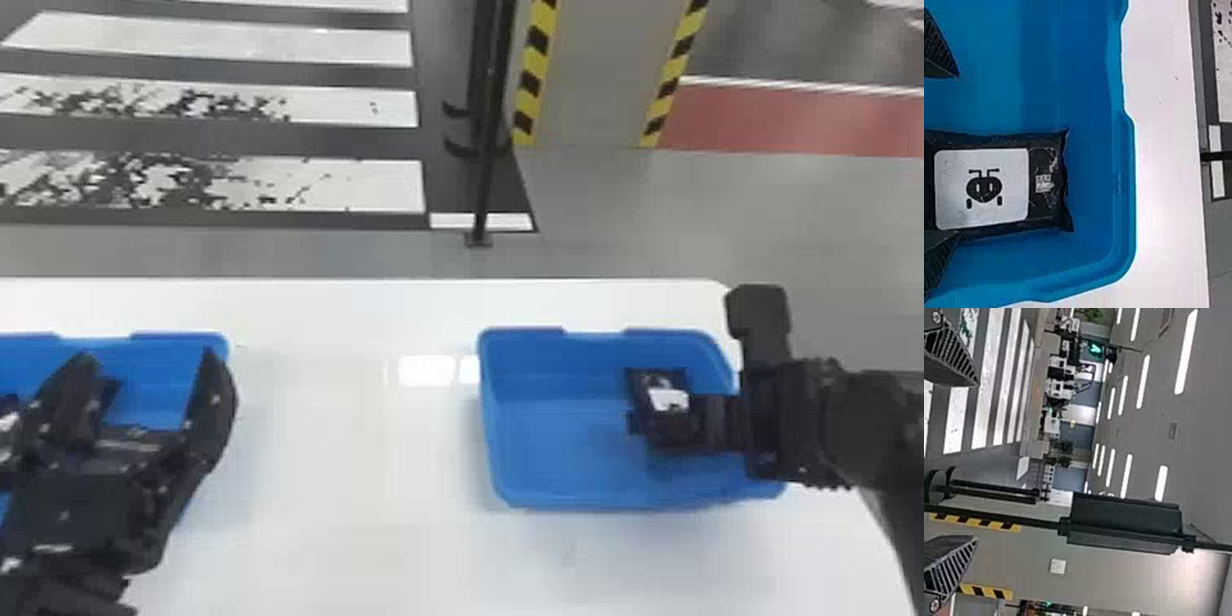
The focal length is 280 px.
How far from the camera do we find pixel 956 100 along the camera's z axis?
8.57 inches

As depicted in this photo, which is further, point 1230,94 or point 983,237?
point 1230,94

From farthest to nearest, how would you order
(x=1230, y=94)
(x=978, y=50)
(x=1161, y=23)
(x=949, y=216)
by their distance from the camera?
(x=1230, y=94), (x=1161, y=23), (x=978, y=50), (x=949, y=216)

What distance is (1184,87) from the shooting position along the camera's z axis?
1.194 feet

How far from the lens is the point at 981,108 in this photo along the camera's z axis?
229 mm

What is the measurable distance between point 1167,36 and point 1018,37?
0.198 meters

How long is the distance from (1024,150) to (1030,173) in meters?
0.018

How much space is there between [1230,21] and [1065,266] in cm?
212.1

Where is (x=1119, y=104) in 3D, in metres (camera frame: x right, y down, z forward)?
(0.032, -0.038, 0.218)

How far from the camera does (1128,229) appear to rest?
0.681ft

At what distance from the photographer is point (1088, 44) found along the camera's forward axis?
0.763ft

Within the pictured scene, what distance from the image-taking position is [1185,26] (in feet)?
1.224

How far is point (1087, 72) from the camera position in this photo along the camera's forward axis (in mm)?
233

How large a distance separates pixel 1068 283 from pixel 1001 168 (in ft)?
0.300

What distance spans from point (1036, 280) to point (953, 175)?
89 millimetres

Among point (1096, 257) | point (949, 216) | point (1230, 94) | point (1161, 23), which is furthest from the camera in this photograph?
point (1230, 94)

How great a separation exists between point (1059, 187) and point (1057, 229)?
1.83 inches

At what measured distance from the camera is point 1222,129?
5.650 ft

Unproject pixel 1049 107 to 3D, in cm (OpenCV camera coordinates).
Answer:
(-2.7, -4.4, 25.8)

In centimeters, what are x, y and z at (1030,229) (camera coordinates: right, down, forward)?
(-3.9, 6.1, 22.3)

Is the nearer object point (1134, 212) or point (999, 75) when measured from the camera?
point (1134, 212)

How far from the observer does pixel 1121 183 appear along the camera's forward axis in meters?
0.211

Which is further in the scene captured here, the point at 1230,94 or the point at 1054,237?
the point at 1230,94
